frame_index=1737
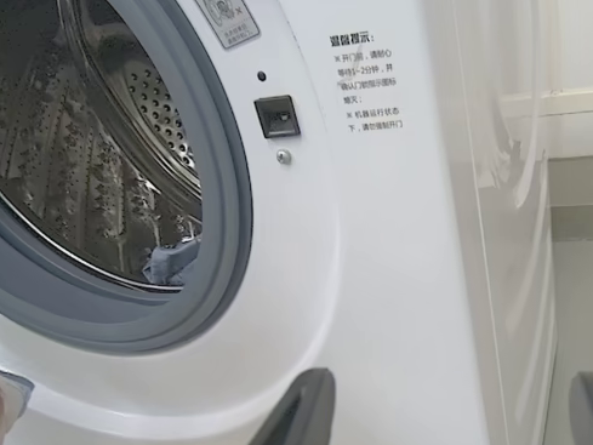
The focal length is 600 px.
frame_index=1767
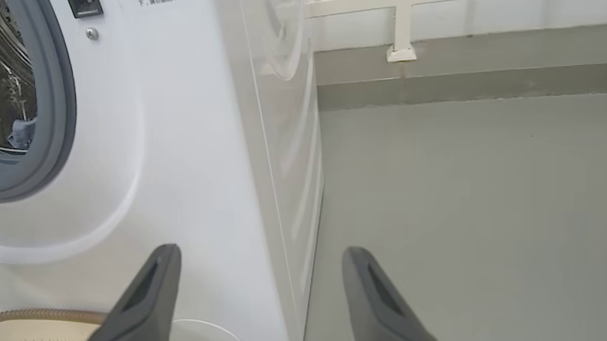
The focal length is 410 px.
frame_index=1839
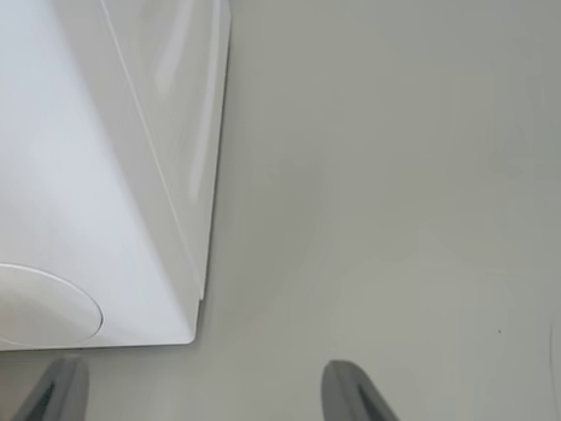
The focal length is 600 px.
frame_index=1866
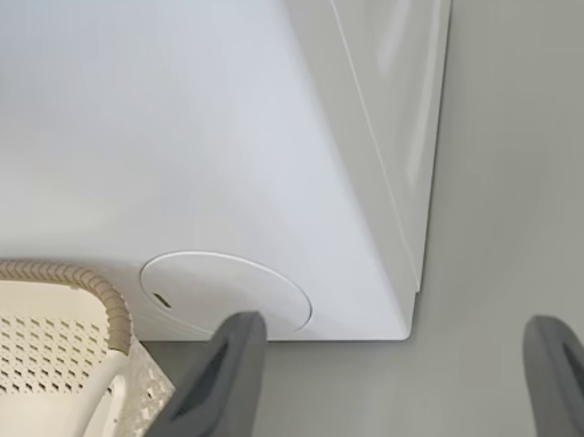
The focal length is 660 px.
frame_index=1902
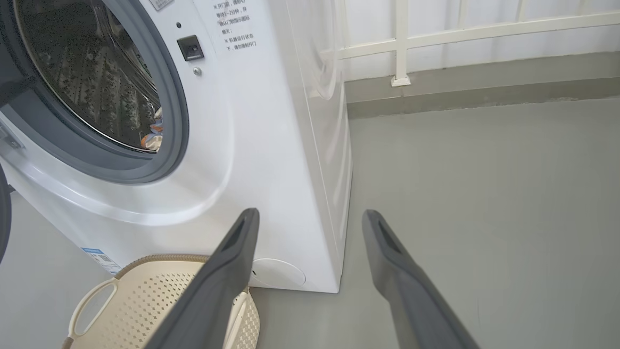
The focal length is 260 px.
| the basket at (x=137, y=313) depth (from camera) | 504mm |
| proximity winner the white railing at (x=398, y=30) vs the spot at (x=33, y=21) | The spot at (x=33, y=21) |
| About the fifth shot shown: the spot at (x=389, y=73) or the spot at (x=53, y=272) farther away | The spot at (x=389, y=73) |
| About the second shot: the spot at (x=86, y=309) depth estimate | 449mm |
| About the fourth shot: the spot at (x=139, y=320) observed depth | 465mm |
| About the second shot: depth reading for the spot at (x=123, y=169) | 328mm |
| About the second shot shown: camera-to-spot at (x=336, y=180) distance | 807mm |
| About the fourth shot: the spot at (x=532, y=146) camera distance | 500mm |
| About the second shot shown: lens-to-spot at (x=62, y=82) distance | 288mm |
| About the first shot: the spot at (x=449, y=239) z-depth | 306mm |
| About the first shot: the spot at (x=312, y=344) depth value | 389mm |
